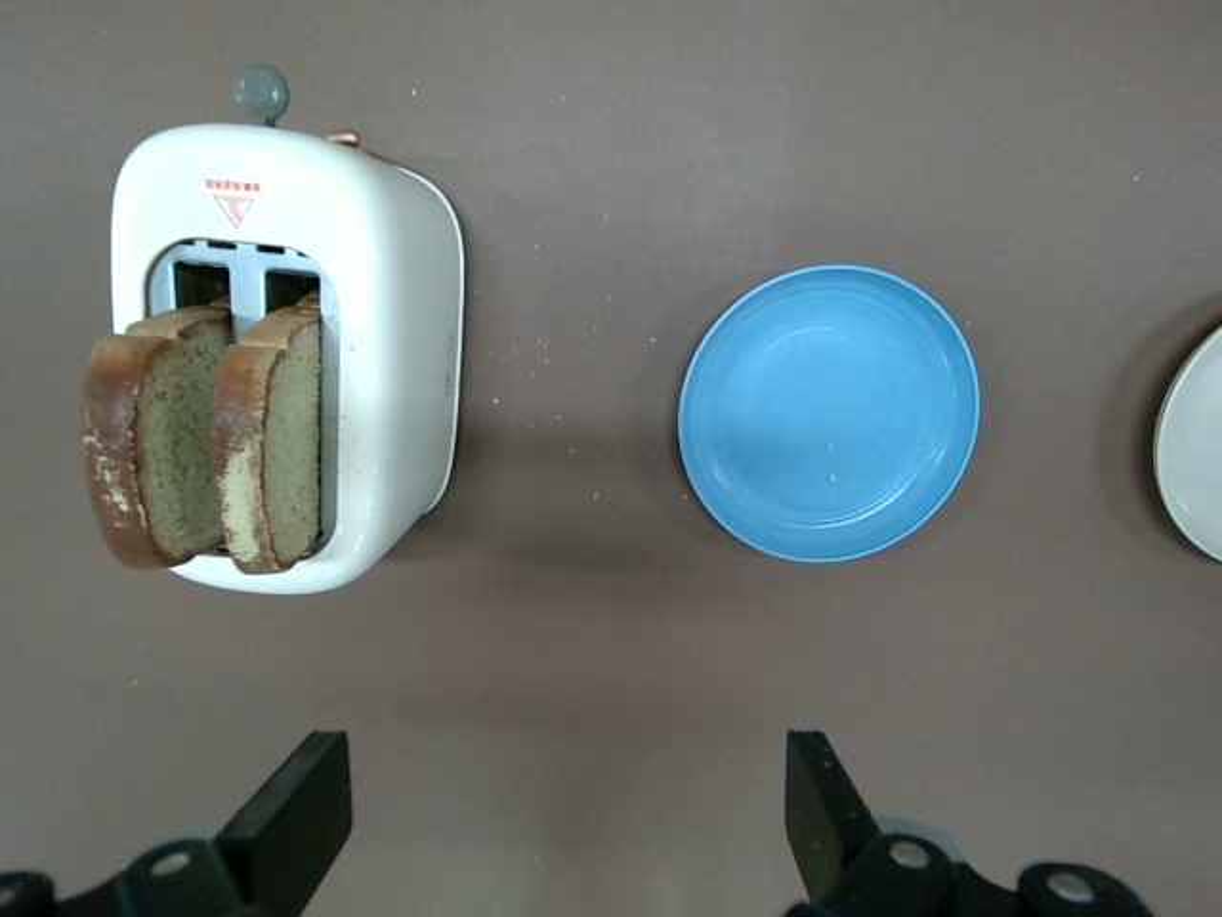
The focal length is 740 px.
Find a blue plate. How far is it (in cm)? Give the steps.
Location: (829, 405)
Opposite edges: (680, 413), (978, 413)
Apparent size = 978 - 680 = 298 px
Actual size ≈ 19.7 cm
Distance = focal length × actual size / apparent size = 740 × 19.7 / 298 = 48.9 cm
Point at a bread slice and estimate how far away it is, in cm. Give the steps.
Location: (149, 377)
Opposite edges: (147, 567), (159, 315)
Apparent size = √((159 - 147)² + (567 - 315)²) = 252 px
Actual size ≈ 10.3 cm
Distance = focal length × actual size / apparent size = 740 × 10.3 / 252 = 30.2 cm
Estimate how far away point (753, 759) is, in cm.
57.3
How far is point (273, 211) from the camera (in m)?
0.322
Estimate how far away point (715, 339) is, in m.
0.480
